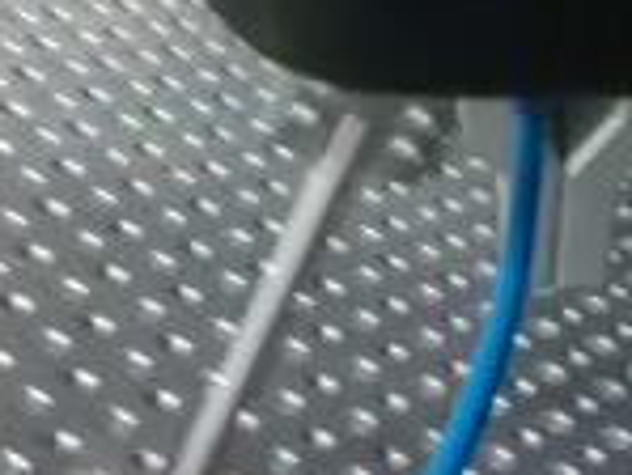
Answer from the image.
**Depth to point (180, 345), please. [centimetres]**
From the viewpoint of this photo, point (180, 345) is 33.9 cm away.

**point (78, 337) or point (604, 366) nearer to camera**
Of point (78, 337) and point (604, 366), the shallower in depth is point (78, 337).

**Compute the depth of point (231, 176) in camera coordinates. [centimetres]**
Measured from the camera, point (231, 176) is 40.0 cm away.

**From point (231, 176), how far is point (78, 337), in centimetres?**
Going straight from point (231, 176) to point (78, 337) covers 9.0 cm.

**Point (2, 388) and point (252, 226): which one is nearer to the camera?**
Between point (2, 388) and point (252, 226), the lens is nearest to point (2, 388).

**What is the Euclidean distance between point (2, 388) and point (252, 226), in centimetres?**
Measured in 3D, the distance from point (2, 388) to point (252, 226) is 10.1 cm.

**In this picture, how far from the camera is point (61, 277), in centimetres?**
The range from the camera to point (61, 277) is 34.2 cm.

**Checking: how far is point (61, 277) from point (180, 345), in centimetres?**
A string stretched from point (61, 277) to point (180, 345) would measure 3.5 cm.

